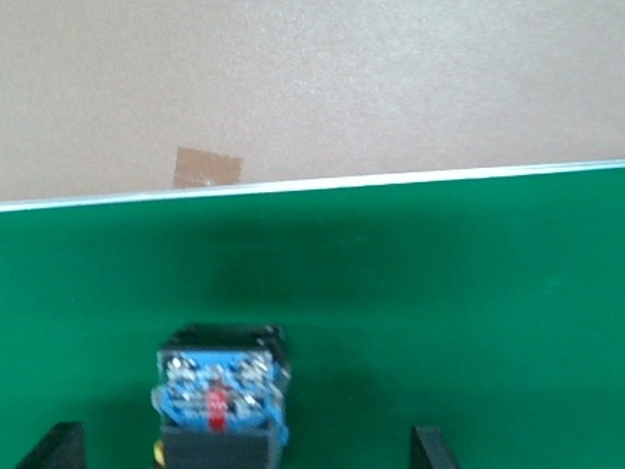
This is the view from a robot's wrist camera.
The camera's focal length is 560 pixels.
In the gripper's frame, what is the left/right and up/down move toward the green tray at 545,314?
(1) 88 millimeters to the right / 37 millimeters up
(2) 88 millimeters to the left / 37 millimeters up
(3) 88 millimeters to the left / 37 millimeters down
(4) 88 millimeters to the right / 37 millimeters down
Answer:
(1)
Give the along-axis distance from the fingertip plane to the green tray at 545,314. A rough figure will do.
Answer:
5 millimeters
